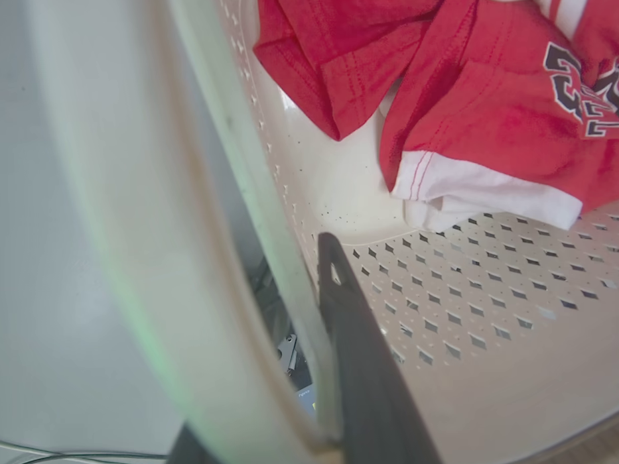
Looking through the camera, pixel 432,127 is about 0.185 metres away.
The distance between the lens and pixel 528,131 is 0.178 metres.
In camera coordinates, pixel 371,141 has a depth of 0.216 metres.
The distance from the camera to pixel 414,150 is 0.192 metres.
